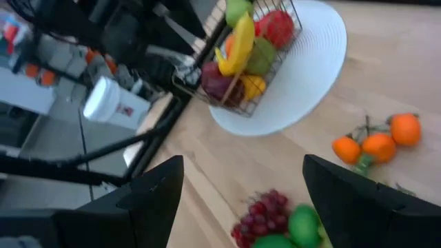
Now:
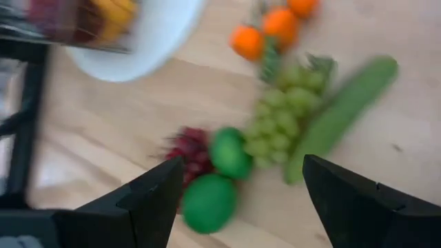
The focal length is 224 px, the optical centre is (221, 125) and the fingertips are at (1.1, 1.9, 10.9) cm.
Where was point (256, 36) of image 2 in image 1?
[356, 149]
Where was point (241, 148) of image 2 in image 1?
[316, 229]
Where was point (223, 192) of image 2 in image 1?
out of view
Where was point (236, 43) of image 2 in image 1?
[337, 148]
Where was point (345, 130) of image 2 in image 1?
out of view
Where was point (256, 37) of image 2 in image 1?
[356, 150]
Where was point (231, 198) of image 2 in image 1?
out of view
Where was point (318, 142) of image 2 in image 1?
out of view
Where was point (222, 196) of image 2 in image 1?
out of view
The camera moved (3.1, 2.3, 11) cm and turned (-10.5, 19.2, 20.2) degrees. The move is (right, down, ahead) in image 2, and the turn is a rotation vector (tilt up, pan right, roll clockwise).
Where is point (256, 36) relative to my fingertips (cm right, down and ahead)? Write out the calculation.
Match in image 1: (356, 149)
Lens distortion: small
With the camera's turn undone = (356, 149) rotated by (10.5, -19.2, -20.2) degrees = (264, 77)
Disparity in y = 77 - 36 = 41 px
Pixels from centre = 77 - 125 = -48 px
Depth = (focal length * move down - pixels from centre * move ahead) / disparity = (224 * 2.3 - (-48) * 11) / 41 = (515.2 - (-528)) / 41 = 1043.2 / 41 = 25.4 cm
Right of the camera = (x - centre x) * depth / focal length = (256 - 221) * 25.4 / 224 = 4.0 cm
Down from the camera = (y - centre y) * depth / focal length = (36 - 125) * 25.4 / 224 = -10.1 cm
From the fingertips = (right, down, depth) - fingertips = (4.0, -10.1, 25.4) - (1.1, 1.9, 10.9) = (2.9, -12.0, 14.5) cm
Is that point where the fingertips would close? no
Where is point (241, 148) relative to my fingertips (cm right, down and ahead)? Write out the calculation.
Match in image 1: (316, 229)
Lens distortion: small, but the parallax is too slight for a reliable depth
Depth ~ 26.2 cm
Right of the camera = (x - centre x) * depth / focal length = (241 - 221) * 26.2 / 224 = 2.3 cm
Down from the camera = (y - centre y) * depth / focal length = (148 - 125) * 26.2 / 224 = 2.7 cm
From the fingertips = (right, down, depth) - fingertips = (2.3, 2.7, 26.2) - (1.1, 1.9, 10.9) = (1.2, 0.8, 15.3) cm
Is that point where the fingertips would close? no
